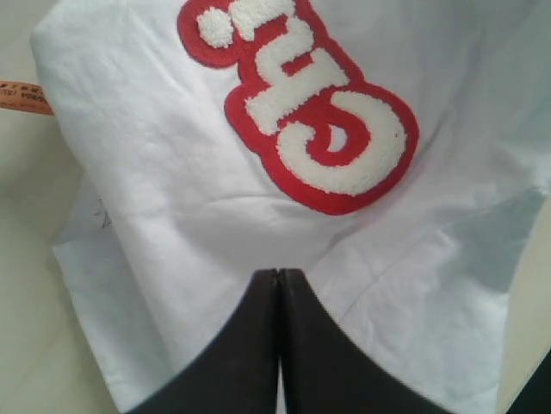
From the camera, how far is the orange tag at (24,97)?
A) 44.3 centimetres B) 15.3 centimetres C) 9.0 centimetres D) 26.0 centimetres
D)
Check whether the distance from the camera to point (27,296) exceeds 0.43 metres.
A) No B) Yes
A)
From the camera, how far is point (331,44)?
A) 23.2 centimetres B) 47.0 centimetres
A)
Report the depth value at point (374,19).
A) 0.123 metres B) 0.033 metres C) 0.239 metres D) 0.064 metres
C)
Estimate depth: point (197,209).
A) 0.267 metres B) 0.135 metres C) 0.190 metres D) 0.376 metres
C)
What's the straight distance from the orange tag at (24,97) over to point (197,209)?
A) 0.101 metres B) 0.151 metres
B)
